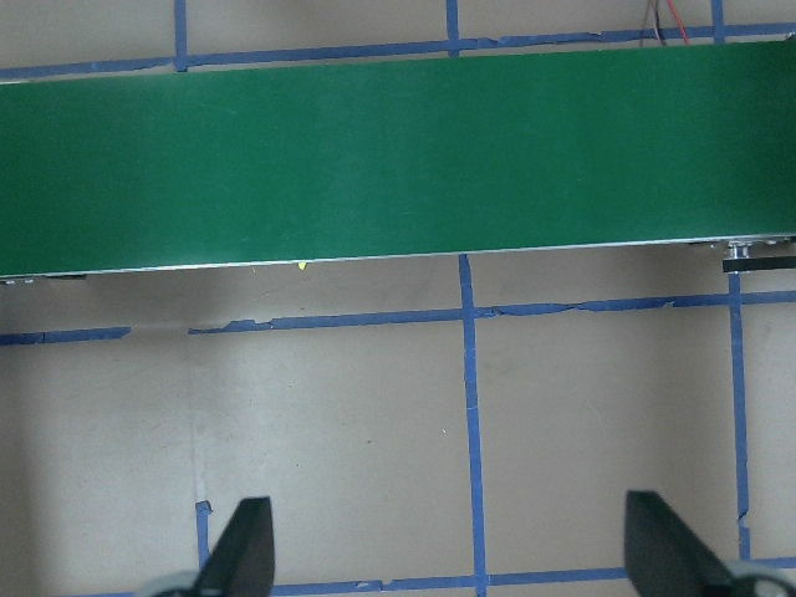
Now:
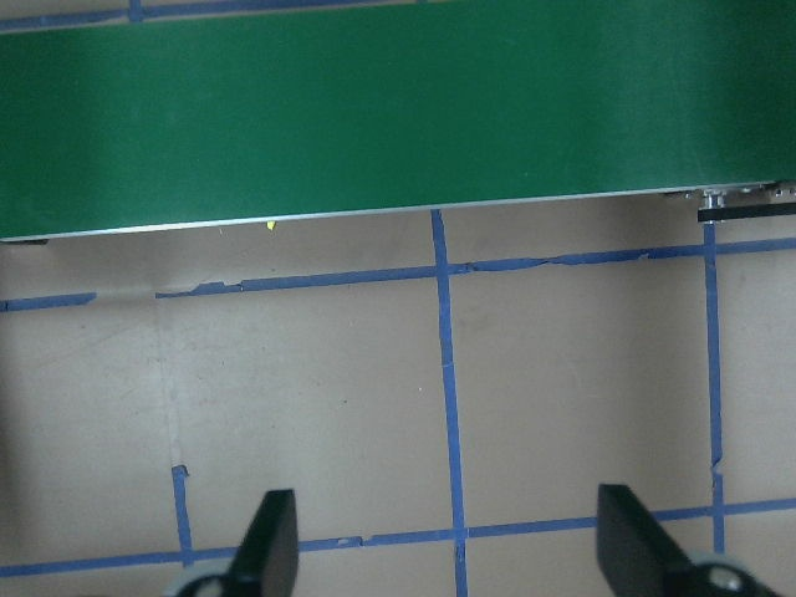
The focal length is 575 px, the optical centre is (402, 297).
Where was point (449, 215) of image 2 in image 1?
[476, 260]
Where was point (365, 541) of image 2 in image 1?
[384, 585]
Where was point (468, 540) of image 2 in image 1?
[489, 587]
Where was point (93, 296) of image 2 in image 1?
[128, 330]
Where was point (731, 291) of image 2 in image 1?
[757, 341]
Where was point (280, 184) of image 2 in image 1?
[314, 228]
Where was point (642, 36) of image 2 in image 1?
[668, 93]
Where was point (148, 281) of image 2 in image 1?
[181, 317]
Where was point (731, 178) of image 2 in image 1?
[752, 230]
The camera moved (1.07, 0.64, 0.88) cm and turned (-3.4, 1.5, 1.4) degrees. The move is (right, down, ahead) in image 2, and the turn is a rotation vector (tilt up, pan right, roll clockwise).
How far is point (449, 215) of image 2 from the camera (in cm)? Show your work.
Match in image 1: (476, 260)
Lens distortion: small
With the camera's turn undone = (476, 260) rotated by (3.4, -1.5, -1.4) degrees = (460, 224)
Parallax in x = 460 - 449 = 11 px
Pixels from centre = 460 - 402 = 58 px
Depth = (focal length · move right - pixels from centre · move ahead) / parallax = (575 · 1.07 - 58 · 0.88) / 11 = (615.25 - 51.04) / 11 = 564.21 / 11 = 51.3 cm
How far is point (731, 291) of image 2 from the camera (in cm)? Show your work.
Match in image 1: (757, 341)
Lens distortion: small
With the camera's turn undone = (757, 341) rotated by (3.4, -1.5, -1.4) degrees = (736, 298)
Parallax in y = 298 - 291 = 7 px, too small to triangulate
Estimated depth ≈ 51.6 cm
